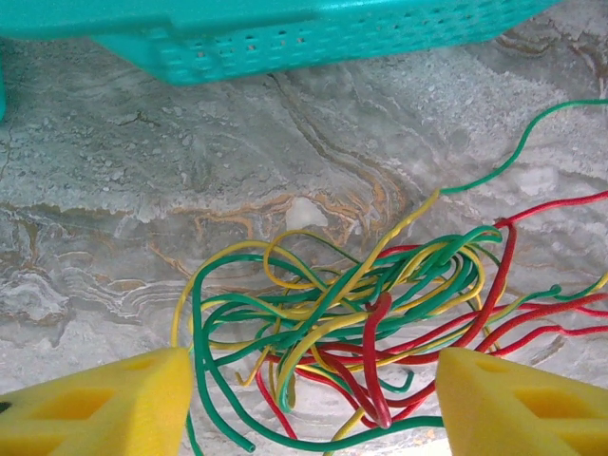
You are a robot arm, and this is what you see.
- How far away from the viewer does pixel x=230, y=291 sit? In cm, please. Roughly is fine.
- Roughly 19cm from the viewpoint.
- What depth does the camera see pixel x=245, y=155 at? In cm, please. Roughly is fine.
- About 19cm from the camera.
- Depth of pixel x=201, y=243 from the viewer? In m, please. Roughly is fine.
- The camera is 0.19m from pixel x=201, y=243.
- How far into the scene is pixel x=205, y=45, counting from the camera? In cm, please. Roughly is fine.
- Approximately 14cm.
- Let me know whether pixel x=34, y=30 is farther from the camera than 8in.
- nope
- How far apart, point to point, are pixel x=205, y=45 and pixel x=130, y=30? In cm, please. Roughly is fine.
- They're about 5cm apart.
